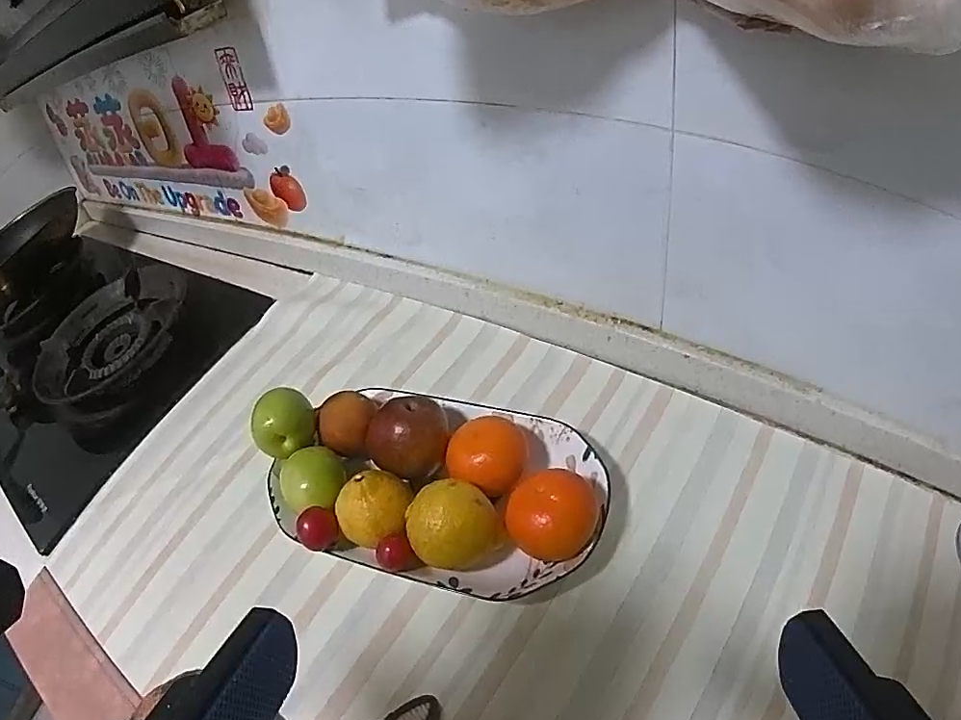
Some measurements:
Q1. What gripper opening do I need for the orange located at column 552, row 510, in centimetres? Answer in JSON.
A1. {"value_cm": 5.9}

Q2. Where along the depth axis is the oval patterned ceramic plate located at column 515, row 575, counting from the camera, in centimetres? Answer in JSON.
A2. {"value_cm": 39.5}

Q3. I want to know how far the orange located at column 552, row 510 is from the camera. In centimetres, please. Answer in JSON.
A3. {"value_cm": 37.1}

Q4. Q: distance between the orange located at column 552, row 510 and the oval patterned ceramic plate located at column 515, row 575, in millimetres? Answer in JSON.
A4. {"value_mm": 57}

